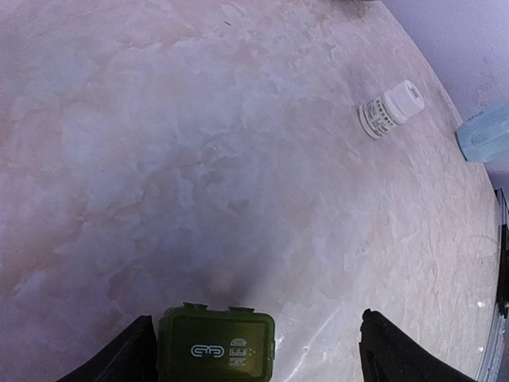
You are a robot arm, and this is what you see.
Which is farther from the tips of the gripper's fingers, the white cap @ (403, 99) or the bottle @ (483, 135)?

The bottle

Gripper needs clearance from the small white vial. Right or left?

Left

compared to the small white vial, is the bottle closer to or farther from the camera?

Farther

